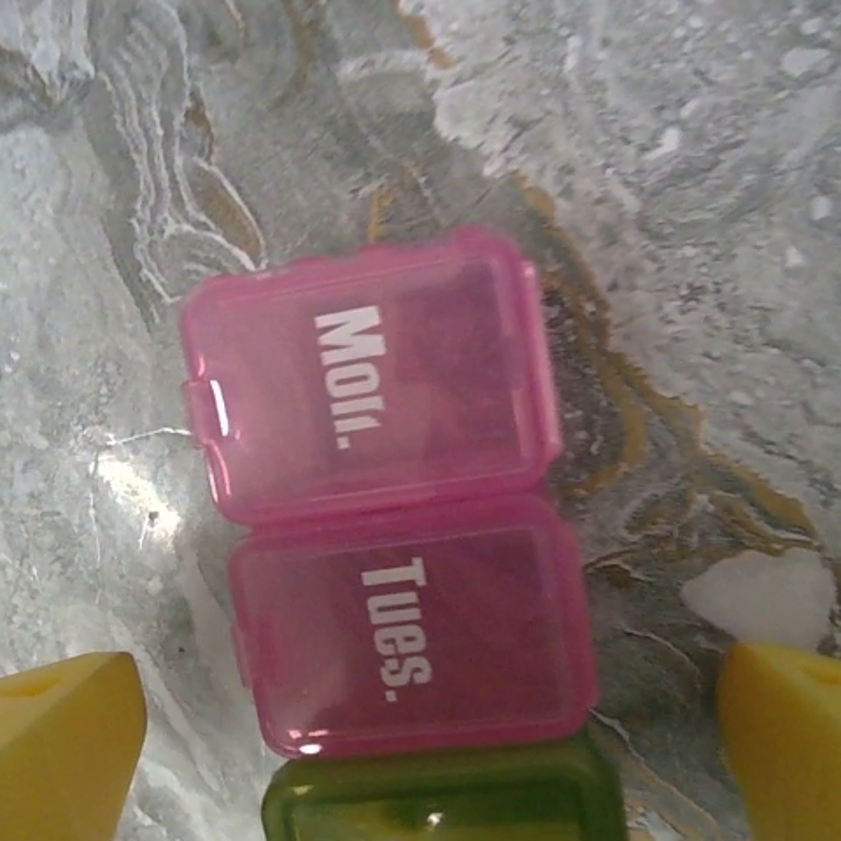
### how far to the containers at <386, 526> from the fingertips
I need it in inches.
1.2 inches

